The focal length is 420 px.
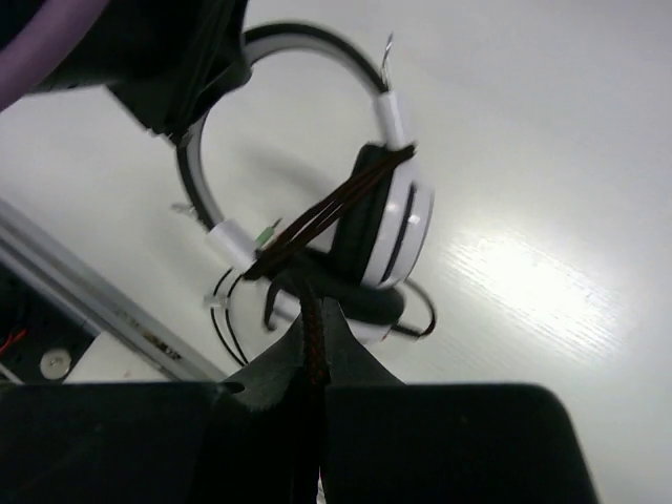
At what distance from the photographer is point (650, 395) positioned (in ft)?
1.115

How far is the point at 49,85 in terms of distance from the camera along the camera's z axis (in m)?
0.144

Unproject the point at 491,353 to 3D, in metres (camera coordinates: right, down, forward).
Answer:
(0.134, 0.086, 0.360)

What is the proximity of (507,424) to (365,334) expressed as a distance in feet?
0.732

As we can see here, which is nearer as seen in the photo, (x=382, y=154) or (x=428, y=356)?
(x=382, y=154)

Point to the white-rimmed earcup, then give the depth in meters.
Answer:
[394, 226], 0.233 meters

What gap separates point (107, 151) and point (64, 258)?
0.120 meters

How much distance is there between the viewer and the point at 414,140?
40.7 cm

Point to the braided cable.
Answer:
(312, 336)

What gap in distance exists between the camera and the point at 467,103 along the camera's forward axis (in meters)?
0.409

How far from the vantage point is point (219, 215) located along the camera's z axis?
273 millimetres

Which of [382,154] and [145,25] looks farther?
[382,154]

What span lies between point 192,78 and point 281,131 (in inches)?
9.57

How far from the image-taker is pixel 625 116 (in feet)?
1.281

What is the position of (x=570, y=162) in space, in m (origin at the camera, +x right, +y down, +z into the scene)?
(0.219, -0.087, 0.387)

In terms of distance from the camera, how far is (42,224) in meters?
0.428

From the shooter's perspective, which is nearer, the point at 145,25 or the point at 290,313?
the point at 145,25

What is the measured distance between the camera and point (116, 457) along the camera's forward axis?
3.0 centimetres
